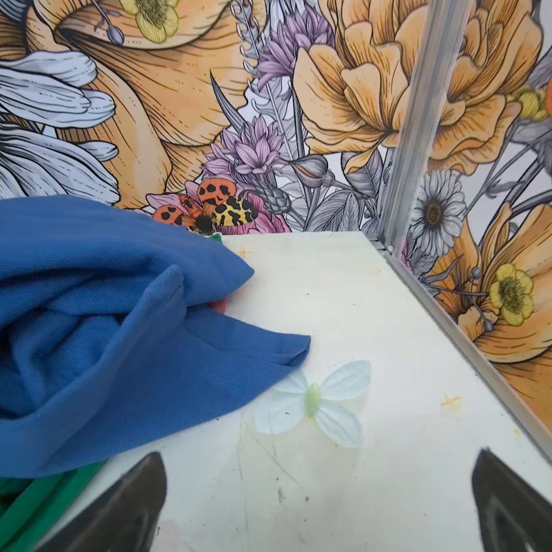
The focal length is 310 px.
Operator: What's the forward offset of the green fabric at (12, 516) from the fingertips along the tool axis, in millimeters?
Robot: 33 millimeters
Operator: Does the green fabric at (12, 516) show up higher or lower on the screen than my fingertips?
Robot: lower
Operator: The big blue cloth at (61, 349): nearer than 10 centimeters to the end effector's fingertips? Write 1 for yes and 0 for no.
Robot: 0
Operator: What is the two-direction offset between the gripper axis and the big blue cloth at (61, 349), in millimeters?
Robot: left 157 millimeters / down 29 millimeters
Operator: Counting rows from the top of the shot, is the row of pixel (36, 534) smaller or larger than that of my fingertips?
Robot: larger
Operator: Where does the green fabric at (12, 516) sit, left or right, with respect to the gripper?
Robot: left
